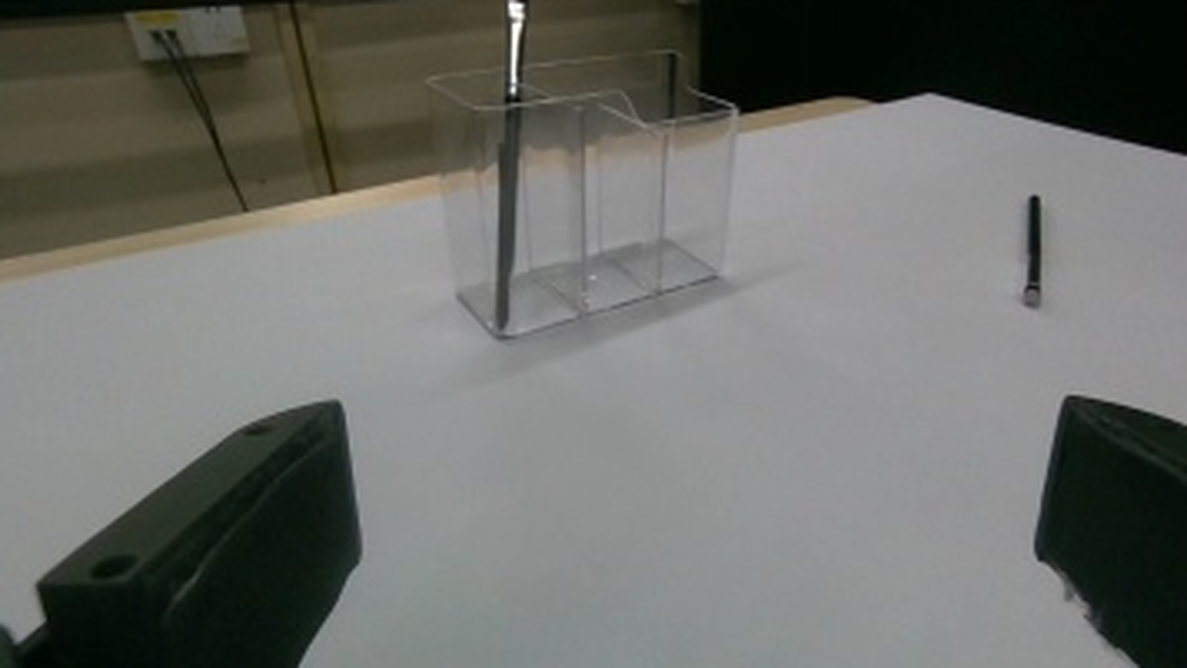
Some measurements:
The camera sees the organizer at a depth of 29.9 centimeters.
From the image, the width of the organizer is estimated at 13.1 centimeters.
